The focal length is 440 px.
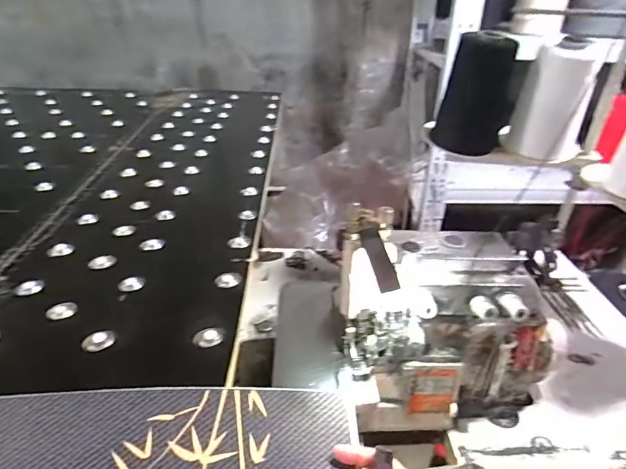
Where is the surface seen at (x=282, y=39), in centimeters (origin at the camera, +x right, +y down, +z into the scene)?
(-10.3, -68.6, 163.7)

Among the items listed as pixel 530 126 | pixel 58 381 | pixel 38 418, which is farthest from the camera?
pixel 530 126

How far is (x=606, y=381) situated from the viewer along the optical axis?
60.4cm

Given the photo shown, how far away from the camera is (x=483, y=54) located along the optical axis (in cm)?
63.8

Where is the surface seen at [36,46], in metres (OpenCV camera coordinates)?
(-0.958, -0.647, 1.653)

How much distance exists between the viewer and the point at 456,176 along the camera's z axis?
138.9 centimetres

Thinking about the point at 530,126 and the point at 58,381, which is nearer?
the point at 58,381

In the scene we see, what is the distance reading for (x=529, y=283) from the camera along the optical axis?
47.8 cm

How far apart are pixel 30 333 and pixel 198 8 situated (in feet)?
4.550

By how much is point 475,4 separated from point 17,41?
1.514 metres

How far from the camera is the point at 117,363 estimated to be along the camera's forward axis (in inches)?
19.16

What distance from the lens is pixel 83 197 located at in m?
0.824

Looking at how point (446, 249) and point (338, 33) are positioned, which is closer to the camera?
point (446, 249)

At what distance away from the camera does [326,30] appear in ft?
5.474

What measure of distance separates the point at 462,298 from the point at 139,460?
35.6cm

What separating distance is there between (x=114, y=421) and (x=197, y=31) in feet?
5.038

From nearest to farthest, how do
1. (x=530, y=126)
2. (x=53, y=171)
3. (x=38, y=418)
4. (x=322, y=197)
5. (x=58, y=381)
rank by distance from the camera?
1. (x=38, y=418)
2. (x=58, y=381)
3. (x=530, y=126)
4. (x=53, y=171)
5. (x=322, y=197)

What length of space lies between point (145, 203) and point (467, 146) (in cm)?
55.7

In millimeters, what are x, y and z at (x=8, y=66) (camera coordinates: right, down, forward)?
(-1055, -577, 1656)

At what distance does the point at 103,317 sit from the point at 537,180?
1161 millimetres

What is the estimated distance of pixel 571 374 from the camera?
2.018 feet

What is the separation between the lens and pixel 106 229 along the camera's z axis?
0.731 meters

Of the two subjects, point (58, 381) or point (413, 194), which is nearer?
point (58, 381)
